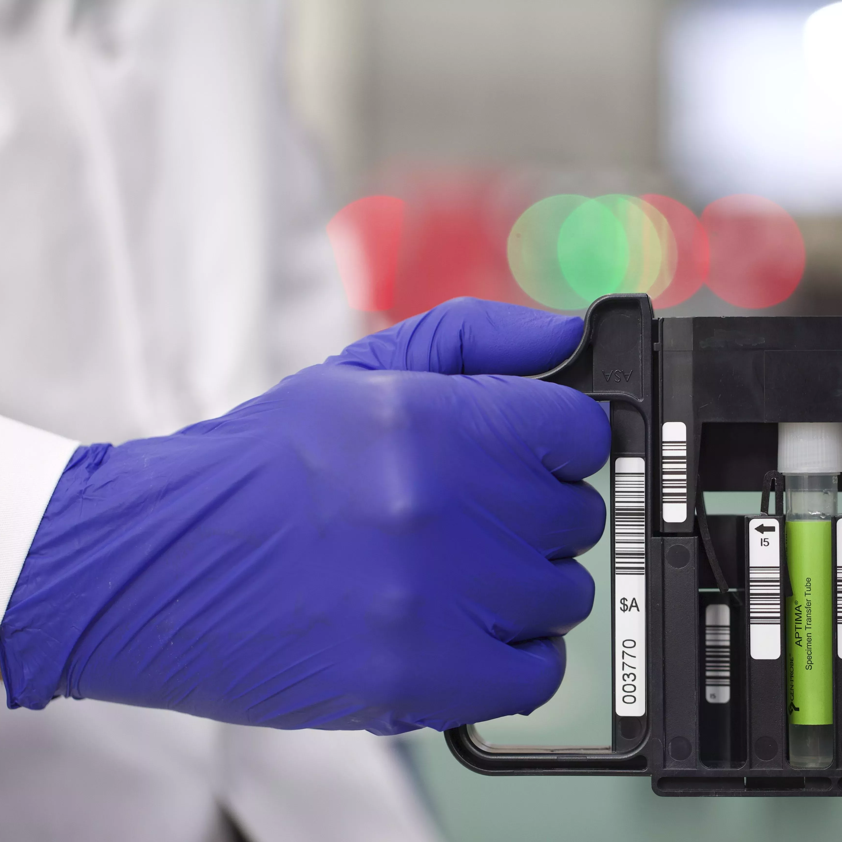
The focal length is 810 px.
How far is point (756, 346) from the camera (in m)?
0.228
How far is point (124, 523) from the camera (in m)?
0.224
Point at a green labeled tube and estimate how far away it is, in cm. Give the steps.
Pixel: (811, 587)
Opposite edges: (811, 425), (811, 766)
Apparent size = 766 - 425 = 341 px
Actual size: about 9.5 cm
Distance from the camera = focal length * actual size / apparent size = 810 * 9.5 / 341 = 22.6 cm
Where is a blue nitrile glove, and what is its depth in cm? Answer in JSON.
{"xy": [331, 542], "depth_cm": 21.5}
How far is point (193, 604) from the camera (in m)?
0.217
